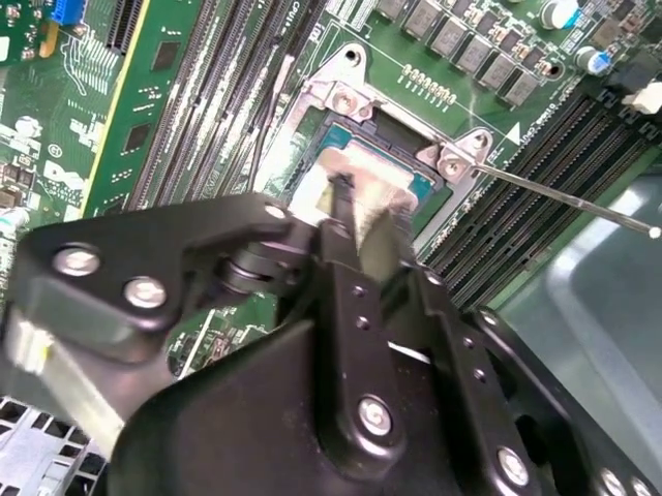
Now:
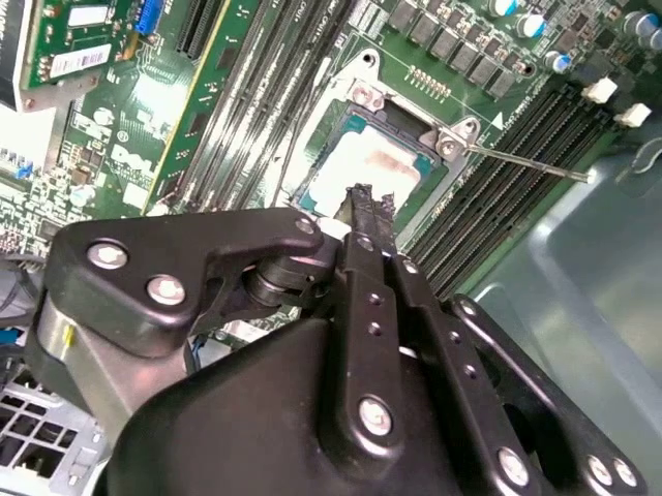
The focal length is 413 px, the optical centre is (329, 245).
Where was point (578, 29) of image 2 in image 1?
[621, 18]
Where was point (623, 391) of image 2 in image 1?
out of view
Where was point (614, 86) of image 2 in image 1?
out of view
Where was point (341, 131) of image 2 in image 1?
[320, 146]
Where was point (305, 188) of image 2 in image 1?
hidden
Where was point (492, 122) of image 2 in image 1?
[507, 135]
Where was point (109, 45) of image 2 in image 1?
[6, 38]
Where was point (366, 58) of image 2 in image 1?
[350, 55]
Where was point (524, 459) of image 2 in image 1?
on the gripper
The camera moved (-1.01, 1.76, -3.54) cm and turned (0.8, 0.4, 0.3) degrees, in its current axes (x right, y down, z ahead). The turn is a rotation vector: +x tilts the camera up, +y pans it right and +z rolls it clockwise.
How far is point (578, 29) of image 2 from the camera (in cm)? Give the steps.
Same point in image 1: (621, 18)
Lens distortion: small
Corrected for the turn = (621, 18) rotated by (-0.8, -0.4, -0.3) degrees = (613, 25)
Disparity in x = 613 - 578 = 35 px
Pixels from centre = 613 - 329 = 284 px
Depth = (focal length * move right - pixels from centre * move ahead) / disparity = (413 * (-1.01) - 284 * (-3.54)) / 35 = (-417.13 - (-1005.36)) / 35 = 588.23 / 35 = 16.8 cm
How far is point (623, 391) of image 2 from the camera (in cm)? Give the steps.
Same point in image 1: out of view, so can't triangulate
Estimated depth: about 14.0 cm
